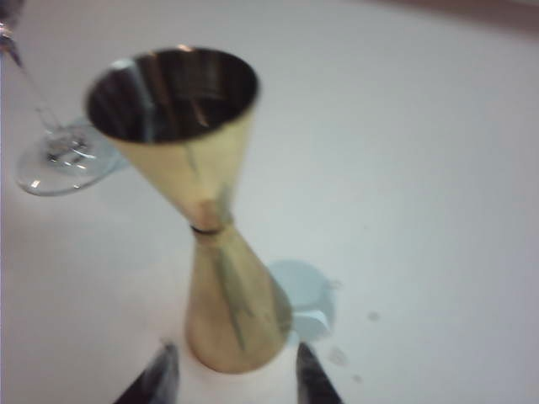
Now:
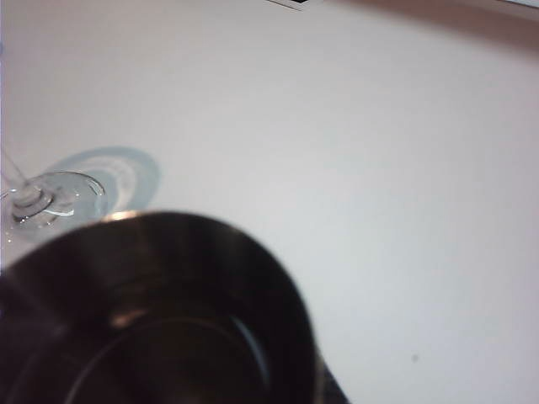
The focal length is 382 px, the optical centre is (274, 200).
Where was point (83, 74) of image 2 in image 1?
[89, 53]
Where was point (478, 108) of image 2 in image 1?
[423, 67]
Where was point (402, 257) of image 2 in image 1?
[358, 171]
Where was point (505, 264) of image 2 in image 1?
[435, 171]
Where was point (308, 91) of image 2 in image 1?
[284, 59]
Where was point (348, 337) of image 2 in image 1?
[316, 222]
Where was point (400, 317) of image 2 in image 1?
[355, 208]
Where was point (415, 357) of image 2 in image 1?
[365, 230]
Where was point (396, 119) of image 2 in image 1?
[356, 77]
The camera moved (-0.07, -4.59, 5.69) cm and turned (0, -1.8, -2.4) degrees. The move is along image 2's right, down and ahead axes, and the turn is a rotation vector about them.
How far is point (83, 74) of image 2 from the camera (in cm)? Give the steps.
Match in image 1: (89, 53)
Lens distortion: small
With the camera's turn undone = (89, 53) rotated by (0, 1.8, 2.4) degrees = (110, 48)
Parallax in x = 110 - 83 = 27 px
Pixels from centre = 110 - 274 = -164 px
Depth = (focal length * move right - pixels from centre * move ahead) / parallax = (382 * (-0.07) - (-164) * 5.69) / 27 = (-26.74 - (-933.16)) / 27 = 906.42 / 27 = 33.6 cm
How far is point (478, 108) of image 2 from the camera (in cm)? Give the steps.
Match in image 1: (423, 67)
Lens distortion: small
With the camera's turn undone = (423, 67) rotated by (0, 1.8, 2.4) degrees = (443, 72)
Parallax in y = 72 - 108 = -36 px
Pixels from centre = 72 - 200 = -128 px
Depth = (focal length * move down - pixels from centre * move ahead) / parallax = (382 * (-4.59) - (-128) * 5.69) / (-36) = (-1753.38 - (-728.32)) / (-36) = -1025.06 / (-36) = 28.5 cm
